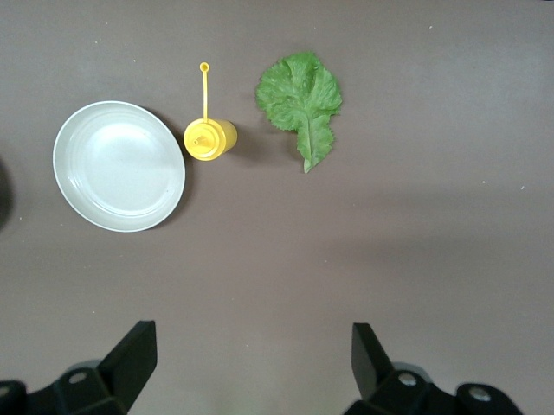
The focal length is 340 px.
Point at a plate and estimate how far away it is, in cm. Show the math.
Location: (118, 157)
Edges: (54, 166), (184, 166)
Size in the image = 184 − 54 = 130 px
True size ≈ 19.7 cm
Depth = focal length × true size ÷ size in the image = 340 × 19.7 ÷ 130 = 51.5 cm
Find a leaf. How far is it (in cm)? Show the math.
Location: (297, 91)
Edges: (276, 63), (332, 142)
Size in the image = √((332 − 276)² + (142 − 63)²) = 97 px
True size ≈ 14.1 cm
Depth = focal length × true size ÷ size in the image = 340 × 14.1 ÷ 97 = 49.4 cm
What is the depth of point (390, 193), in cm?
53.6
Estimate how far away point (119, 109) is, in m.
0.487
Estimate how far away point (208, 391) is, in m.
0.627
